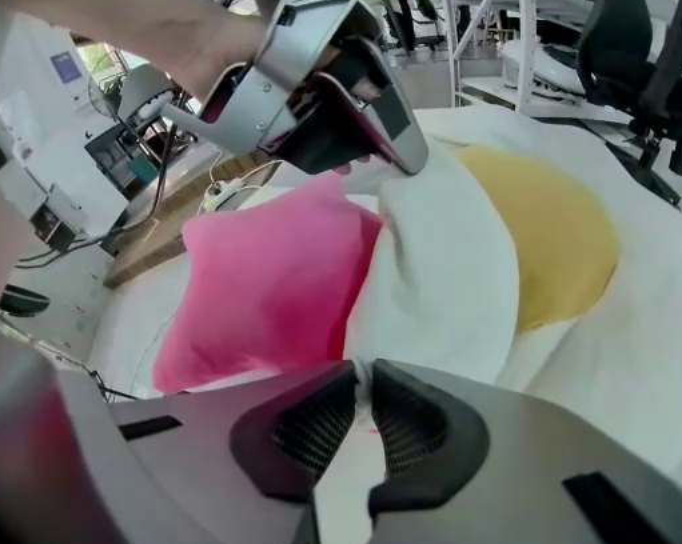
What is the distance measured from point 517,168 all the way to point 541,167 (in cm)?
4.8

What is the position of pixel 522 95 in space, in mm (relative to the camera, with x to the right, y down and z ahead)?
(614, -616, 378)

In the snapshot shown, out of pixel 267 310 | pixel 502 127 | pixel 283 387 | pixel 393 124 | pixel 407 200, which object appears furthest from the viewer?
pixel 502 127

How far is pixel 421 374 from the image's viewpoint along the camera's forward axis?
87mm

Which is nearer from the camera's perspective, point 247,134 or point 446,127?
point 247,134

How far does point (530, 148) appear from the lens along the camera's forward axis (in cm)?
24.5

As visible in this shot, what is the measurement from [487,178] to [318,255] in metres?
0.314

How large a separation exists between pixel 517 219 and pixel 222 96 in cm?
34.8

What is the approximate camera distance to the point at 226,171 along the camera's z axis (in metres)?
0.884

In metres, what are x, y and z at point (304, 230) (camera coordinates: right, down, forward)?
(-0.035, -0.040, 0.191)

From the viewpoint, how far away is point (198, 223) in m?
0.233

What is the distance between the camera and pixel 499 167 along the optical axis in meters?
0.263

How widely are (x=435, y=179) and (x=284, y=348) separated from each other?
185mm

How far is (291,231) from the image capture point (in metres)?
0.190

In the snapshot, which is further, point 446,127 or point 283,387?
point 446,127

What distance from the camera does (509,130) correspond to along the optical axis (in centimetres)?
27.9

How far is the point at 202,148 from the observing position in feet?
3.396

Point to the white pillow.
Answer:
[450,283]
